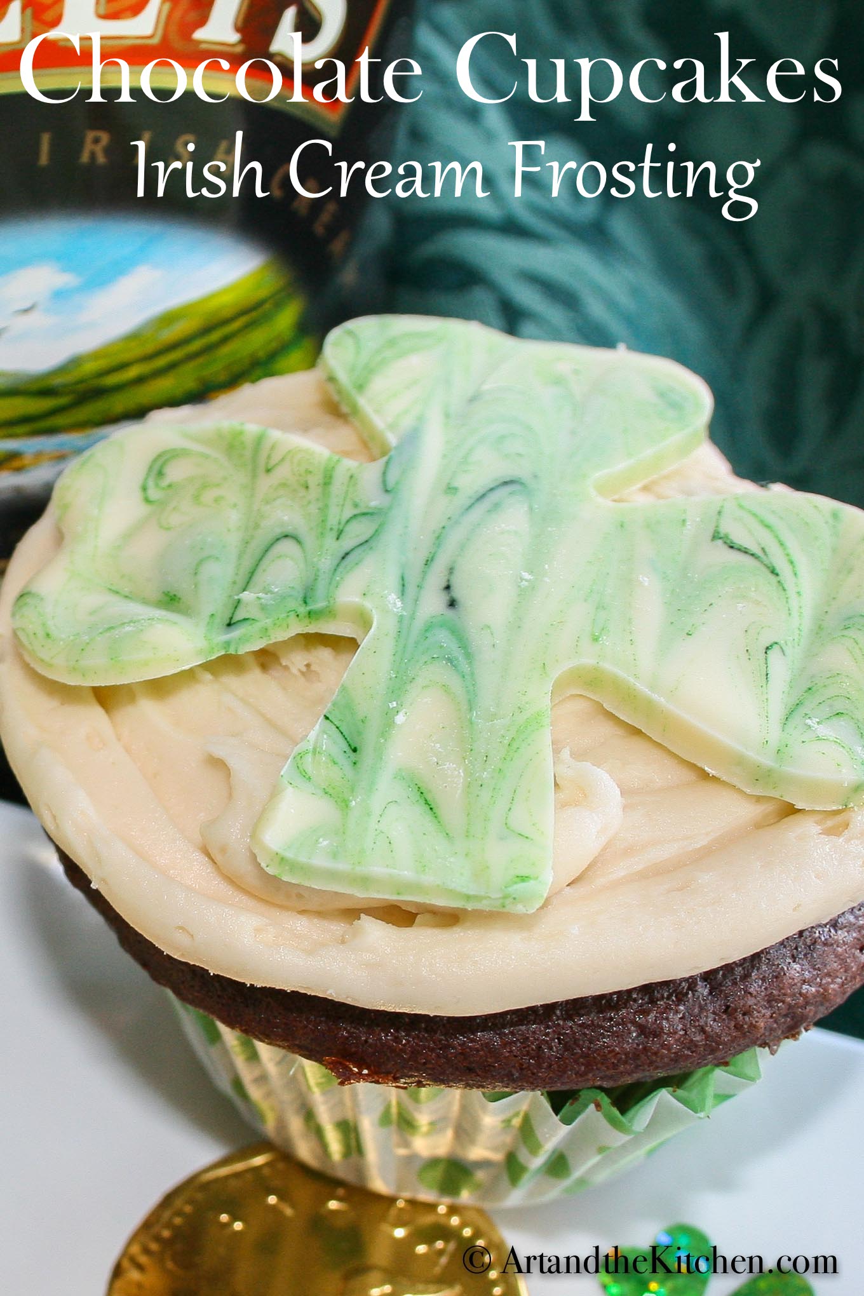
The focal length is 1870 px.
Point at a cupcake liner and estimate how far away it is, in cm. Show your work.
Location: (459, 1124)
Opposite edges: (220, 1087), (754, 1082)
Size in the image = sqrt((754 - 220)^2 + (1087 - 1082)^2) = 534 px
Actual size ≈ 6.0 cm
Distance from the camera = focal length * actual size / size in the image = 1870 * 6.0 / 534 = 21.0 cm
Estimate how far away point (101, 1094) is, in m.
0.226
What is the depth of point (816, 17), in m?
0.245
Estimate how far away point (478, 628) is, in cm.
19.3
